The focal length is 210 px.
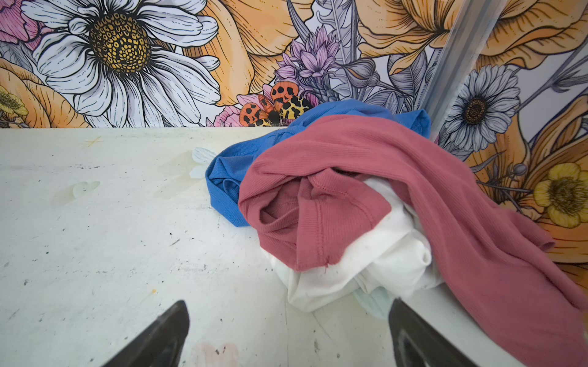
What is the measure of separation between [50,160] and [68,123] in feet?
0.488

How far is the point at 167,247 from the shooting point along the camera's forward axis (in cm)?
22.2

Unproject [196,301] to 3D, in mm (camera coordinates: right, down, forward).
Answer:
(-83, 92, 185)

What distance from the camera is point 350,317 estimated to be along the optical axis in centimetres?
17.4

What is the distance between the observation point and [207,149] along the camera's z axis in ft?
1.155

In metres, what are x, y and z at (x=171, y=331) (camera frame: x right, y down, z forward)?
(-0.045, 0.050, 0.079)

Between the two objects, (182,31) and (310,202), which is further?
(182,31)

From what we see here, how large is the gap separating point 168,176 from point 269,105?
230 millimetres

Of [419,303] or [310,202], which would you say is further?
[419,303]

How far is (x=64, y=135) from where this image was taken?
15.34 inches

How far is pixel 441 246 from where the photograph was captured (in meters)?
0.148

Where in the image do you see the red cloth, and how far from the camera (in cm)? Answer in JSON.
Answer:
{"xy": [366, 149], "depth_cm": 16.0}

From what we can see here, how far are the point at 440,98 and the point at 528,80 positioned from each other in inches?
5.23

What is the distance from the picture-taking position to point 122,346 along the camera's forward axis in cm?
16.2

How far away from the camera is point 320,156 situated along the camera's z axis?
0.170 meters

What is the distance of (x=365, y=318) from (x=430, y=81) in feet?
1.406

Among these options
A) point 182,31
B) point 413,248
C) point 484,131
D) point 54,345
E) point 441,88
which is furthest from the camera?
point 441,88

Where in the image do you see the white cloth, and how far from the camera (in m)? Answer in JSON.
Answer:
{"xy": [375, 264], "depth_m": 0.148}

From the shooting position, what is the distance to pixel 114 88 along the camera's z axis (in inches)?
15.38
